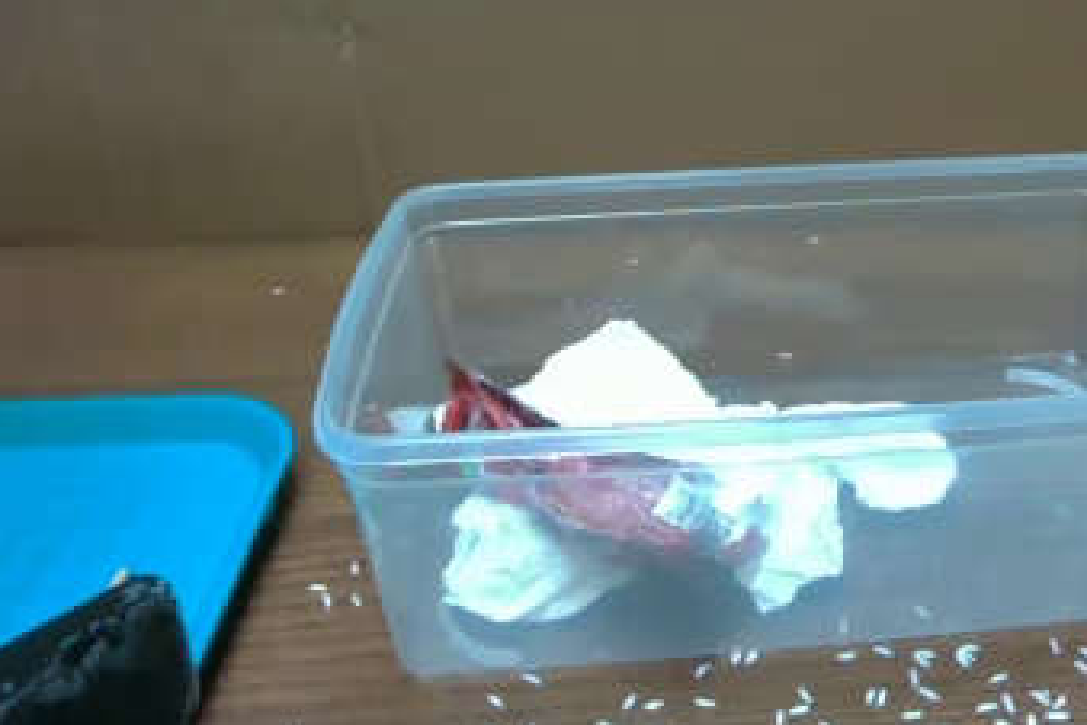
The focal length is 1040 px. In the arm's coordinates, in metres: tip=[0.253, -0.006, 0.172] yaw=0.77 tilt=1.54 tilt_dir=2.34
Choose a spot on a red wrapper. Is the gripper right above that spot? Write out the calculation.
Red wrapper: at (630, 498)
Where the gripper would land: below the picture
Offset right in the picture ~ -0.017 m
Offset up in the picture ~ 0.165 m
Picture right, in the arm's axes = (cos(yaw), sin(yaw)) = (cos(0.77), sin(0.77)) = (0.718, 0.696)
Picture up, in the arm's axes = (-sin(yaw), cos(yaw)) = (-0.696, 0.718)
Move = offset right * picture right + offset up * picture up = -0.017 * (0.718, 0.696) + 0.165 * (-0.696, 0.718) = (-0.127, 0.107) m
Target = tip + move = (0.253, -0.006) + (-0.127, 0.107) = (0.126, 0.101) m
Length of the move = sqrt((-0.127)**2 + 0.107**2) = 0.166 m
Lined up (within 0.02 m)? 0.166 >= 0.02, so no
